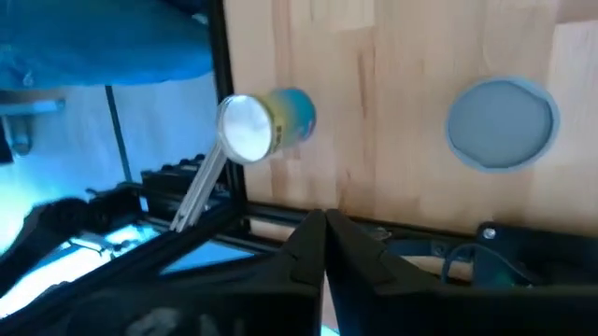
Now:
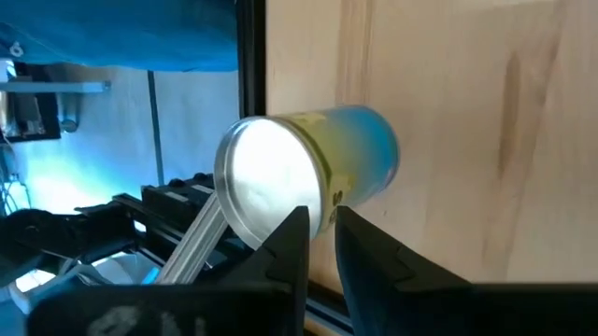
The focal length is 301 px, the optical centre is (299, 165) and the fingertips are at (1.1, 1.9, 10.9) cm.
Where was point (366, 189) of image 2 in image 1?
[296, 129]
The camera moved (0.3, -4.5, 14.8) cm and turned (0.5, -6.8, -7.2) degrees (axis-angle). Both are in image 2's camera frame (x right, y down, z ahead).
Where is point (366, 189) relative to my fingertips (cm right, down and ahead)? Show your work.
Match in image 1: (296, 129)
Lens distortion: small
Corrected for the turn = (296, 129) rotated by (-0.5, 6.8, 7.2) degrees = (336, 134)
Disparity in y = 134 − 189 = -55 px
Pixels from centre = 134 − 165 = -31 px
Depth = (focal length × move down − pixels from centre × move ahead) / disparity = (301 × (-4.5) − (-31) × 14.8) / (-55) = (-1354.5 − (-458.8)) / (-55) = -895.7 / (-55) = 16.3 cm
Right of the camera = (x − centre x) × depth / focal length = (366 − 299) × 16.3 / 301 = 3.6 cm
Down from the camera = (y − centre y) × depth / focal length = (189 − 165) × 16.3 / 301 = 1.3 cm
Offset = (right, down, depth) − fingertips = (3.6, 1.3, 16.3) − (1.1, 1.9, 10.9) = (2.5, -0.6, 5.4) cm
Between the fingers? no
